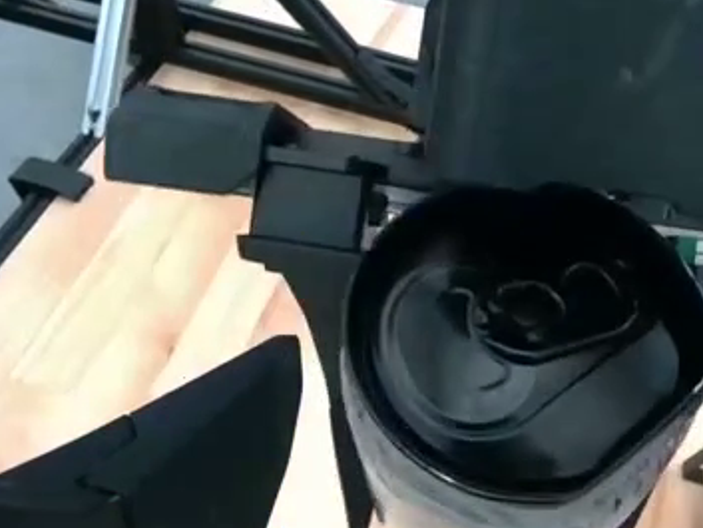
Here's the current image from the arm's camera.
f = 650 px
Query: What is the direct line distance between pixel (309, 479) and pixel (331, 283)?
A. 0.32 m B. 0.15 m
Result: A. 0.32 m
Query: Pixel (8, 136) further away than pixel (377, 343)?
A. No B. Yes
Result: B. Yes
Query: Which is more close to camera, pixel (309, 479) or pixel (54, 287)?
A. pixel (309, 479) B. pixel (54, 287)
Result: A. pixel (309, 479)
